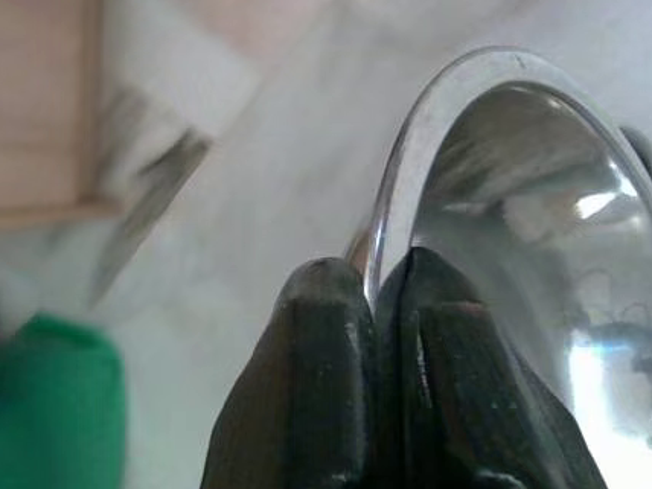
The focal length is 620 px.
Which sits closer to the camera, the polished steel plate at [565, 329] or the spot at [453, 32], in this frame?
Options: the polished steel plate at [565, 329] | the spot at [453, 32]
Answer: the polished steel plate at [565, 329]
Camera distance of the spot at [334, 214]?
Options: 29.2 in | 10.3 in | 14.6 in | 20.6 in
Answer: 29.2 in
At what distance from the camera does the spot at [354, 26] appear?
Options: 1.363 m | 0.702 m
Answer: 0.702 m
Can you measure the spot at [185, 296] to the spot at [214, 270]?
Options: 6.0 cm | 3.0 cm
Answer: 6.0 cm
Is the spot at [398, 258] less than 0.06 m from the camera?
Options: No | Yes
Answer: No
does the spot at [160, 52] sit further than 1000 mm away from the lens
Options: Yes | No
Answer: No
